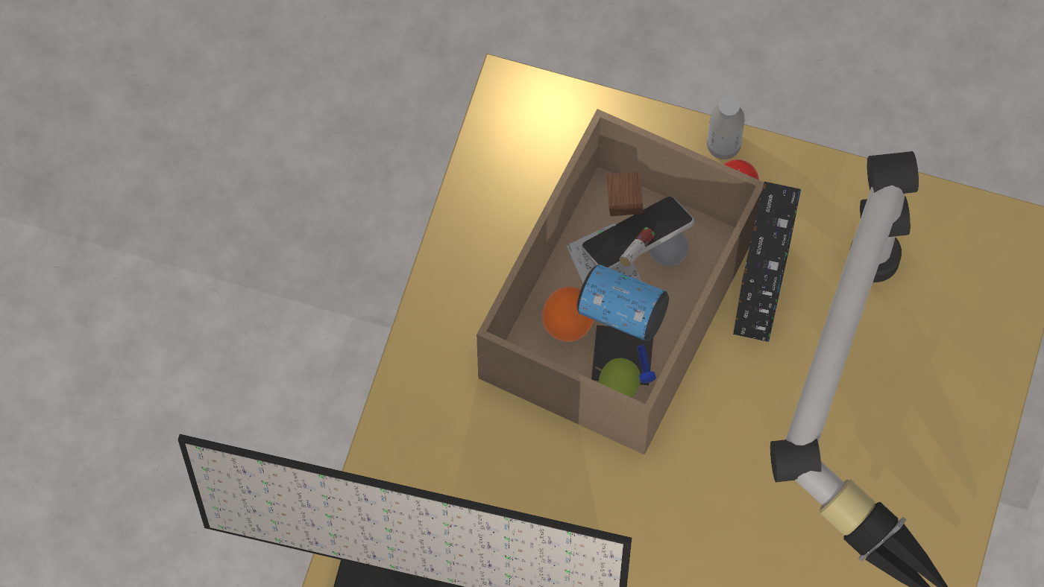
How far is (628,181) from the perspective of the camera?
4458mm

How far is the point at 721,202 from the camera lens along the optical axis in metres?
4.520

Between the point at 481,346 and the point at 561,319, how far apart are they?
0.464ft

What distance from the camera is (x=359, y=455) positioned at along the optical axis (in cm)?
444.7

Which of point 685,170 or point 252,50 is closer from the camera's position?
point 685,170

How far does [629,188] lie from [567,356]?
25.6cm

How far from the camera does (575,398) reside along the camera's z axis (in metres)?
4.377

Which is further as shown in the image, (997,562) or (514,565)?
(997,562)

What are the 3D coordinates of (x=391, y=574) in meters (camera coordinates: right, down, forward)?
(-0.180, 0.387, 4.371)

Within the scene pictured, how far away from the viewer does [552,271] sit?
14.926 feet

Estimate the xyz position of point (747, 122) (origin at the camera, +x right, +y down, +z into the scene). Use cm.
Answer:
(39.1, -29.7, 551.1)

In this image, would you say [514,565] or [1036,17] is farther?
[1036,17]

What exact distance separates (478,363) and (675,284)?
31.9 centimetres

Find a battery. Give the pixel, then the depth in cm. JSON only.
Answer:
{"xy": [637, 246], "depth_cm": 441.8}

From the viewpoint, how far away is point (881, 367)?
4497 millimetres

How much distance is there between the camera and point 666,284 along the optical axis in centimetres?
454.1

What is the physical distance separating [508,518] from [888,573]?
61.8 cm

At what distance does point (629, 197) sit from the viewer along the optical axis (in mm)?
4451
